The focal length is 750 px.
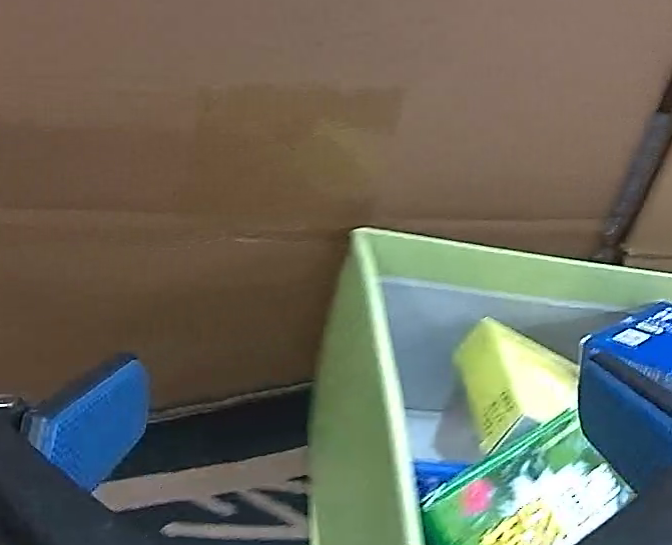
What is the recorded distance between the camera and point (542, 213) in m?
0.327

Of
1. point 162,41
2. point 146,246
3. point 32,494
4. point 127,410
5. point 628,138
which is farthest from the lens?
point 628,138

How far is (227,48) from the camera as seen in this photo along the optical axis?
0.788 feet

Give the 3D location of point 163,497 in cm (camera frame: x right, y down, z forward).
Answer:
(-6.7, 8.8, 27.4)

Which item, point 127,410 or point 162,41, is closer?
point 127,410

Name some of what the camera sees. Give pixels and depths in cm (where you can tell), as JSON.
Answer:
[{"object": "green packet", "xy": [533, 505]}, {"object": "yellow carton", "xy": [513, 375]}, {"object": "lime-green open box", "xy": [573, 270], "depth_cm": 30.3}]

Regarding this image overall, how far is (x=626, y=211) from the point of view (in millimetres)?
344

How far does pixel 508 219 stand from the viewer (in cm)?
32.3

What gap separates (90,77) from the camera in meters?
0.231

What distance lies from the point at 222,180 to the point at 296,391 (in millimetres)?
116

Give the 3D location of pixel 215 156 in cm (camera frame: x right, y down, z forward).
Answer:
(-4.3, -4.1, 26.2)

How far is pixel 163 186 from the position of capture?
0.263 meters

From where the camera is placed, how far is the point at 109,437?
4.55 inches

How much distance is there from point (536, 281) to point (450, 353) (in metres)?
0.048

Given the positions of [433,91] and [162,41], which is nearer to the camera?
[162,41]

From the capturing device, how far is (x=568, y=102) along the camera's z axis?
297 mm

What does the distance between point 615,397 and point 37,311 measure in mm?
229

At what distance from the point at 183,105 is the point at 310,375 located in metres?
0.144
